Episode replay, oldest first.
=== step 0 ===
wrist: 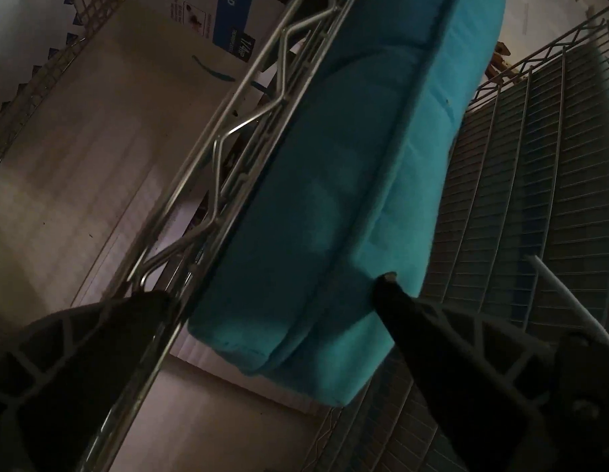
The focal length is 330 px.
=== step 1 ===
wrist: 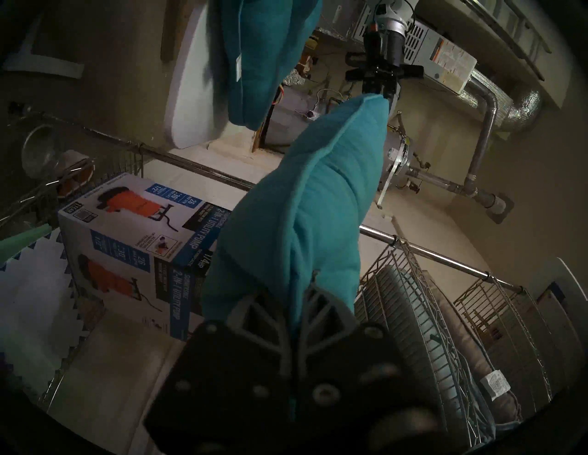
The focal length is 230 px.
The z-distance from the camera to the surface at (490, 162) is 230 cm.
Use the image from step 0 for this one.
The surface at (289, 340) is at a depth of 11 cm.
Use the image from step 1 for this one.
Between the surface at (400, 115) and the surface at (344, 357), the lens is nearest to the surface at (344, 357).
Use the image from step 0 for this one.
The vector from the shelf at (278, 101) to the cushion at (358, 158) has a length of 4 cm.
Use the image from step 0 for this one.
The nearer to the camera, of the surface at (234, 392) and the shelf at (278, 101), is the shelf at (278, 101).
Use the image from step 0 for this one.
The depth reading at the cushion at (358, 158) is 12 cm.
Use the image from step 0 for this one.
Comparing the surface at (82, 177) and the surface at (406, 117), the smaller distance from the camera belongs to the surface at (406, 117).
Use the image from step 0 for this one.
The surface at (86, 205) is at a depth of 54 cm.
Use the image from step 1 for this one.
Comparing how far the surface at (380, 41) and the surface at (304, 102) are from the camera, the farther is the surface at (304, 102).
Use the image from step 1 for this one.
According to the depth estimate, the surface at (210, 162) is 174 cm from the camera.
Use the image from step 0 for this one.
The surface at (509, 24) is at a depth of 101 cm.
